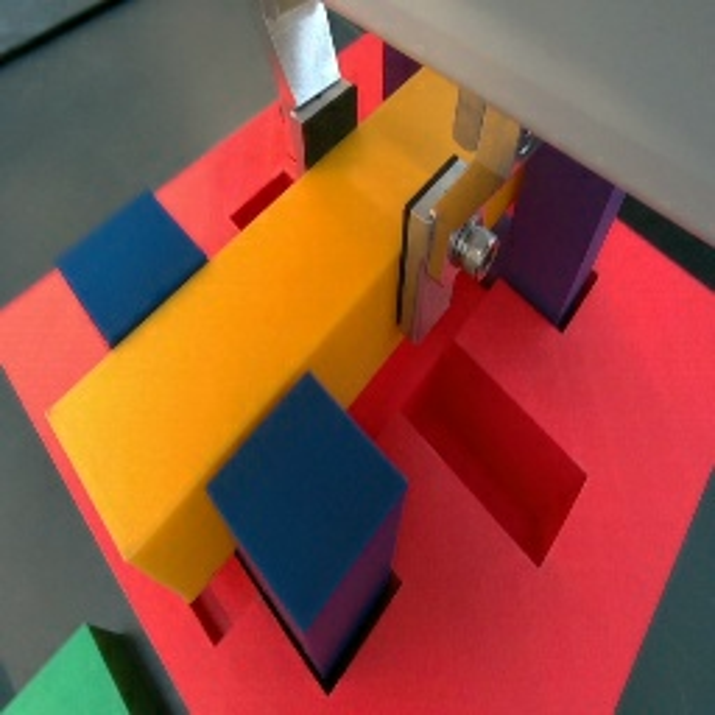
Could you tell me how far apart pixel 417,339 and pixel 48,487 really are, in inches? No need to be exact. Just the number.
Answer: 7
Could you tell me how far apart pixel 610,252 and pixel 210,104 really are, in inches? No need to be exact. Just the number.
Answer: 10
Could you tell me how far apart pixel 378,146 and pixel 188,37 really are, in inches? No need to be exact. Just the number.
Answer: 11
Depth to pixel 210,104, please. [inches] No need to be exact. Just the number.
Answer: 12
